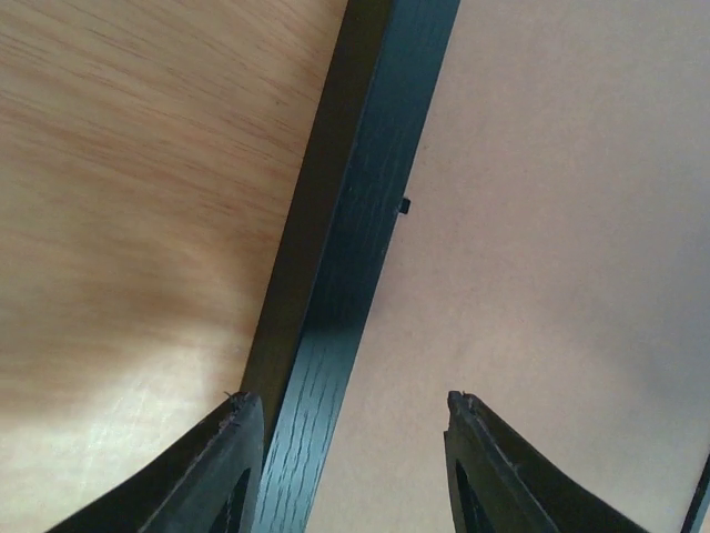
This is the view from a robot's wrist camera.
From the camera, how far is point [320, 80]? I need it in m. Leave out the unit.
0.117
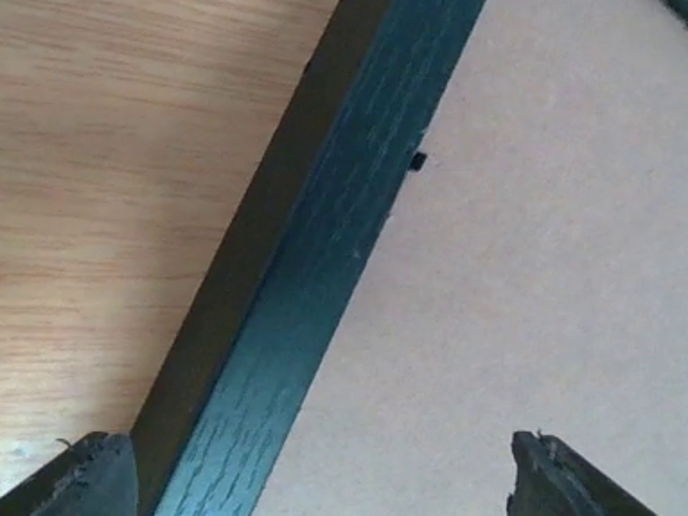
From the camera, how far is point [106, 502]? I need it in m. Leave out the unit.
0.087
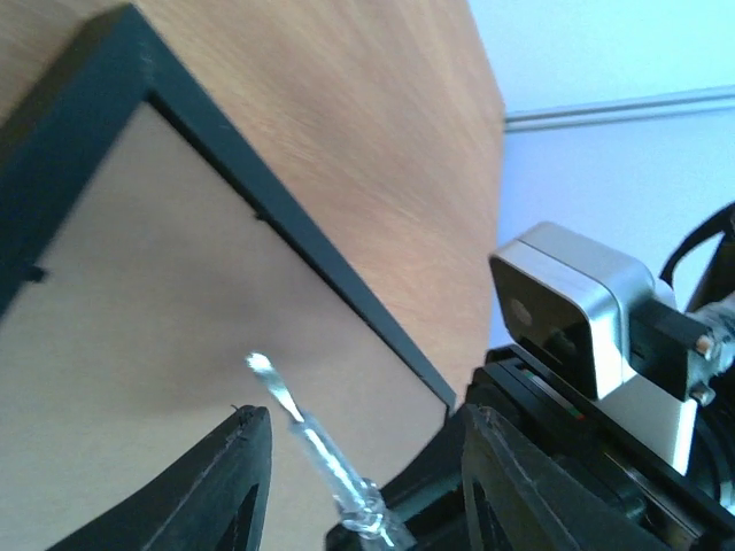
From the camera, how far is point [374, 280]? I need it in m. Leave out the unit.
0.353
